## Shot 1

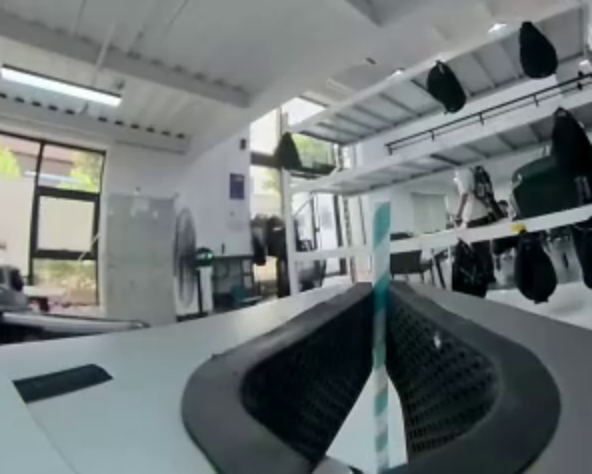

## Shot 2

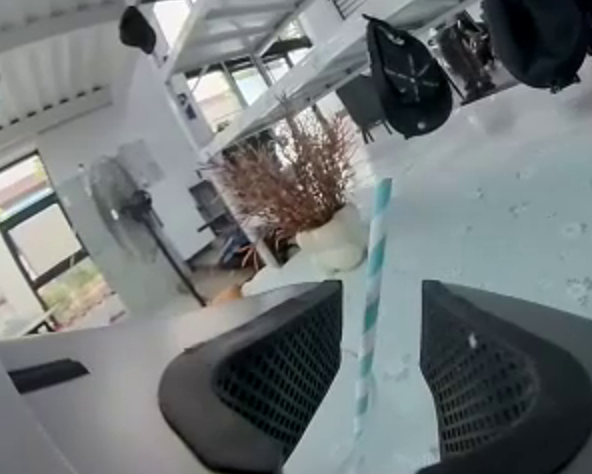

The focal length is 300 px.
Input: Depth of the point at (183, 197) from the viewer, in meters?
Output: 4.33
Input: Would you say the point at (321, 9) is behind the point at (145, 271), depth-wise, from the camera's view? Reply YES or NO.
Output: YES.
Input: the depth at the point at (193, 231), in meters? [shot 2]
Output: 4.37
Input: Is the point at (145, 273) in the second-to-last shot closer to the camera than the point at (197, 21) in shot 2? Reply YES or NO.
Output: NO.
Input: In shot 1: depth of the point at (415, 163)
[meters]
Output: 1.50
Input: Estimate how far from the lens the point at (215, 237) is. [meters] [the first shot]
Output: 5.01
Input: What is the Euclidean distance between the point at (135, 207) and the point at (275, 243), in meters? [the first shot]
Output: 2.35
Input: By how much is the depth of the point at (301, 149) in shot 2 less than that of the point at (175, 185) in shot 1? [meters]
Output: 4.29
